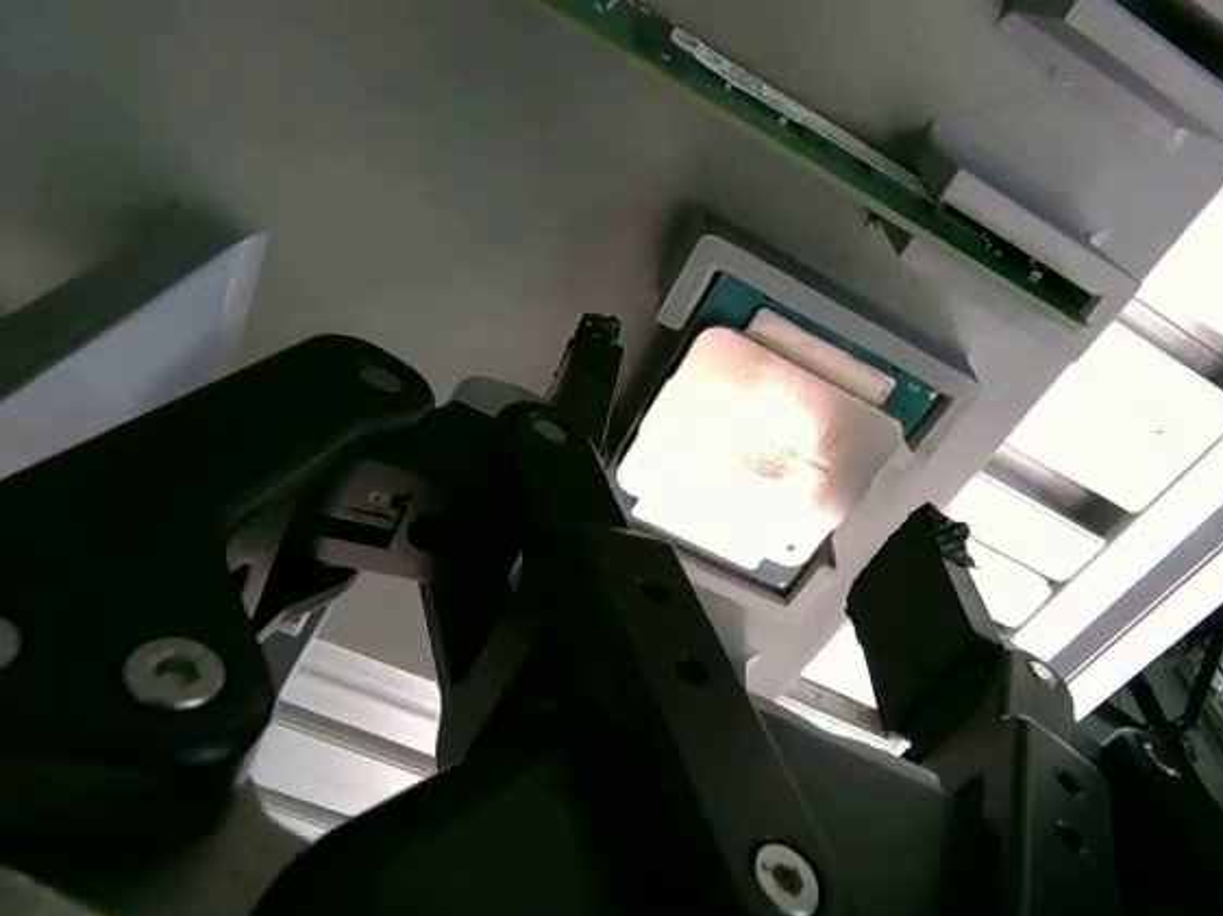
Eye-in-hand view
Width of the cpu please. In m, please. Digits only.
0.043
